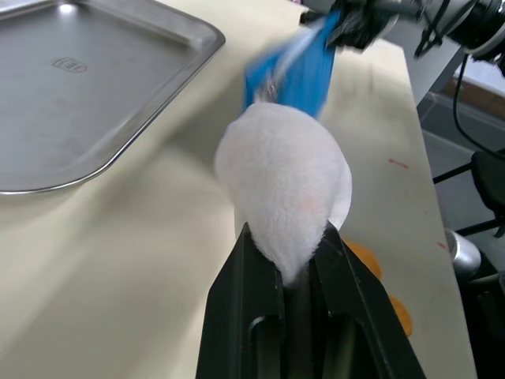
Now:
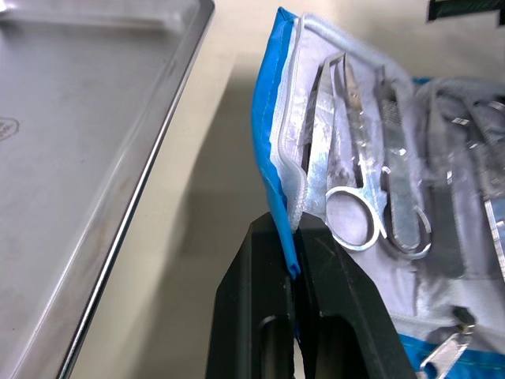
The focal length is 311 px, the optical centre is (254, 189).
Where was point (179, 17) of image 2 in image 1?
[200, 41]
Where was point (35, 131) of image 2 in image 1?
[95, 74]
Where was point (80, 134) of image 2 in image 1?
[123, 84]
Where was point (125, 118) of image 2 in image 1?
[152, 84]
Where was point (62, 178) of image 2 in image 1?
[109, 101]
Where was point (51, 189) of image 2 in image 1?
[102, 104]
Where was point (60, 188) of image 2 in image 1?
[107, 105]
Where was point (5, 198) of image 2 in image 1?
[74, 100]
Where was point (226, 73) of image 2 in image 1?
[220, 82]
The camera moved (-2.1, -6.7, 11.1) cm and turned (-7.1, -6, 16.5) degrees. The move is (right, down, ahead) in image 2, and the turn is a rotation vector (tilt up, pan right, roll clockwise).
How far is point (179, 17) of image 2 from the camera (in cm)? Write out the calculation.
Same point in image 1: (200, 41)
Lens distortion: small
Without the rotation = (200, 41) rotated by (7.1, 6, -16.5) degrees = (183, 13)
Disparity in x = 183 - 179 = 4 px, too small to triangulate
Depth ≈ 25.4 cm
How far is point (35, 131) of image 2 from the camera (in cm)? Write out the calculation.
Same point in image 1: (95, 74)
Lens distortion: small
Without the rotation = (95, 74) rotated by (7.1, 6, -16.5) degrees = (97, 82)
Disparity in x = 97 - 35 = 62 px
Pixels from centre = 97 - 254 = -157 px
Depth = (focal length × move right - pixels from centre × move ahead) / disparity = (311 × (-2.1) - (-157) × 11.1) / 62 = (-653.1 - (-1742.7)) / 62 = 1089.6 / 62 = 17.6 cm
